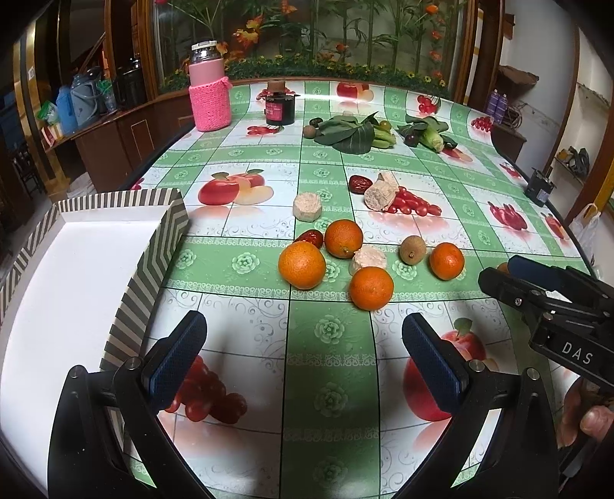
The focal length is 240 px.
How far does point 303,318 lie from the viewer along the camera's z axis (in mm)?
159

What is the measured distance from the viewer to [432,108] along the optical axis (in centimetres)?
46.7

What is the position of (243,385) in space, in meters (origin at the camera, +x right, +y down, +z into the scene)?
(-0.037, 0.083, 0.125)

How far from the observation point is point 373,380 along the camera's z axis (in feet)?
0.423

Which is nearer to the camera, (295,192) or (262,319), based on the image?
(262,319)

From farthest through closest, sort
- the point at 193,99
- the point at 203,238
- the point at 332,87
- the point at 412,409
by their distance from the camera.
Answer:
1. the point at 332,87
2. the point at 193,99
3. the point at 203,238
4. the point at 412,409

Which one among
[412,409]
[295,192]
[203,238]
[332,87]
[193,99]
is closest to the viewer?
[412,409]

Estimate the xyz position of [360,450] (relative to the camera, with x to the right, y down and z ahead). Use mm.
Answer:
(33, 117, 99)

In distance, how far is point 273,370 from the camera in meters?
0.133

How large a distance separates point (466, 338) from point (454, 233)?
0.412 feet

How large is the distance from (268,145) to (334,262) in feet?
0.795

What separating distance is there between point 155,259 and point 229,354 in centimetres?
8.6

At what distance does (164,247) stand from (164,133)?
136.9 centimetres

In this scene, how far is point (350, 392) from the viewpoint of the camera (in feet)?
0.408

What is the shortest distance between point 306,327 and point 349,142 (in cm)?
28.7

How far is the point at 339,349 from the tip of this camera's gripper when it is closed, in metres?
0.040

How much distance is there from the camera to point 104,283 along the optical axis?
0.506 feet

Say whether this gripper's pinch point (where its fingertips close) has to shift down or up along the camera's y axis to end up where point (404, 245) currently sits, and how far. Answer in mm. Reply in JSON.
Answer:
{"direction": "up", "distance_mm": 39}

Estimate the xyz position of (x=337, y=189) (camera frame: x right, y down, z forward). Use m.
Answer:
(0.038, -0.070, 0.264)

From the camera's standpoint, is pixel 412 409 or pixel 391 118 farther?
pixel 391 118

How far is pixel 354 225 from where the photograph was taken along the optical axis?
7.28 inches

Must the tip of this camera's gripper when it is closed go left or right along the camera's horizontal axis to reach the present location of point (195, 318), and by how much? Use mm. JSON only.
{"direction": "left", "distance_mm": 51}

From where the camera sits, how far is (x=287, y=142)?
35.0cm

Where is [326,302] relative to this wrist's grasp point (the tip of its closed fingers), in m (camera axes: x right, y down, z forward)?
(0.016, 0.003, 0.038)

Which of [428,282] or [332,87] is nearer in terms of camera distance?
[428,282]

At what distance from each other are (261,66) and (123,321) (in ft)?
4.354

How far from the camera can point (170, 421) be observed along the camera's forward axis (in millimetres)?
103
